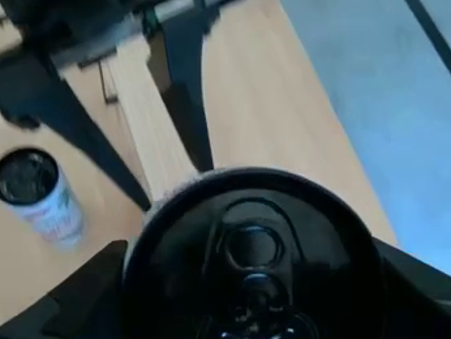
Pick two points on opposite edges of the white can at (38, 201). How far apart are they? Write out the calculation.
Real span ≈ 4.8 cm
Opposite edges: (23, 217), (64, 176)
Span in pixels = √((64 − 23)² + (217 − 176)²) = 58 px
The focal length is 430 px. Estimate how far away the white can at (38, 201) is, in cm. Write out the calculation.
Depth = focal length × real span / span in pixels = 430 × 4.8 / 58 = 35.6 cm
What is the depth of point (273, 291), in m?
0.09
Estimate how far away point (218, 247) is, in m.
0.09
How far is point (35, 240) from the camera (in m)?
0.49
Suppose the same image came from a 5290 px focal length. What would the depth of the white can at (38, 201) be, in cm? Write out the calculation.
Depth = focal length × real span / span in pixels = 5290 × 4.8 / 58 = 437.8 cm
